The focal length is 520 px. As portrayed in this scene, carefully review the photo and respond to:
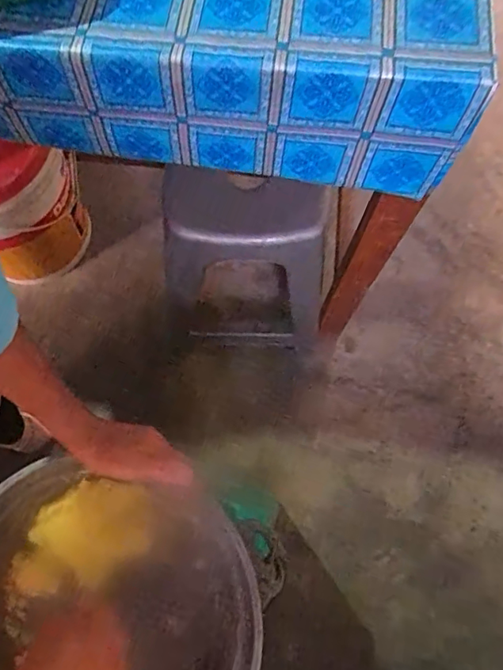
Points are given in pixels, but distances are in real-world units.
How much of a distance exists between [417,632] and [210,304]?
0.754 metres

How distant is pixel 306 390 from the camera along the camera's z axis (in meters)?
1.121

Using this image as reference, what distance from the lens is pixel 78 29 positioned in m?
0.466

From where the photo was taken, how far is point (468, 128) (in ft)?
1.657

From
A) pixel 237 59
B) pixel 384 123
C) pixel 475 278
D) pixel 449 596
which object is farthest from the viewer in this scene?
pixel 475 278

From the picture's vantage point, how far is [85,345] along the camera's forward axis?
1137mm

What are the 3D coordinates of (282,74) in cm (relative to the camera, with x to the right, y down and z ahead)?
(2.7, -23.8, 46.7)

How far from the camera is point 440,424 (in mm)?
1118

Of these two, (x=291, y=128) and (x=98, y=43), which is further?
(x=291, y=128)

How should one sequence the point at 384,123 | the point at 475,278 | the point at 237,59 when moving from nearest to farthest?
1. the point at 237,59
2. the point at 384,123
3. the point at 475,278

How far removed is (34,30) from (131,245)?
2.337ft

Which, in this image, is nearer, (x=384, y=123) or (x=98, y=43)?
(x=98, y=43)

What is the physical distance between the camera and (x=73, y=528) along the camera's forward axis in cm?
56.6

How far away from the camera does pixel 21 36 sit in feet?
1.518

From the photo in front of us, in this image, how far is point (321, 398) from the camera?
3.683ft

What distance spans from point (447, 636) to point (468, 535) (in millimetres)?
185

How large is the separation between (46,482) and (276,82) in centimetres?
47.9

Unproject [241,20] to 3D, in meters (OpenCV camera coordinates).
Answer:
(-0.010, -0.299, 0.480)

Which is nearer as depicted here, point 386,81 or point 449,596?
point 386,81

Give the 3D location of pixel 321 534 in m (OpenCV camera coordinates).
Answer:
(0.138, 0.403, 1.078)

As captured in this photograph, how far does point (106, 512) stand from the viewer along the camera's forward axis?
0.572 m

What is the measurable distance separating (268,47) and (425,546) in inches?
37.58

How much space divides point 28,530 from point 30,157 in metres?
0.600
